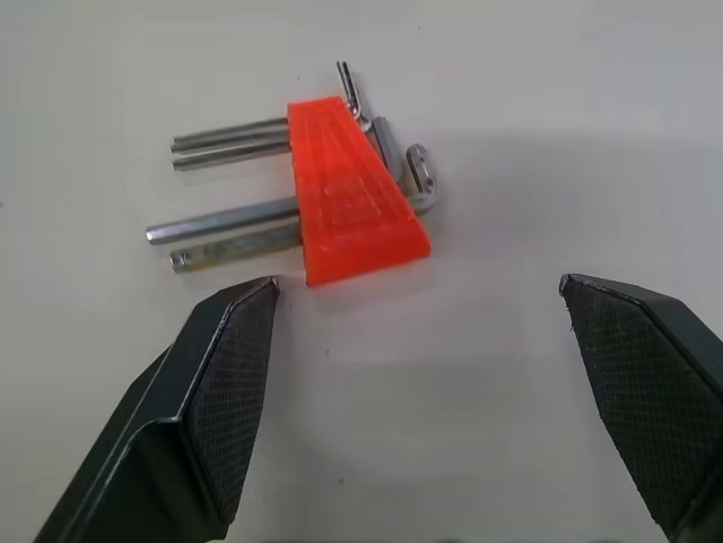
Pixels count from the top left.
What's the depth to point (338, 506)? about 8.9 centimetres
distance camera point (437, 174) about 11.9 centimetres
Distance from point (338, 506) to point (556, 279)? about 7.3 centimetres
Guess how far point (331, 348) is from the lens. about 10.1 centimetres
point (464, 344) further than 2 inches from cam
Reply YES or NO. YES
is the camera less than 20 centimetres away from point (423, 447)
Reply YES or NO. YES
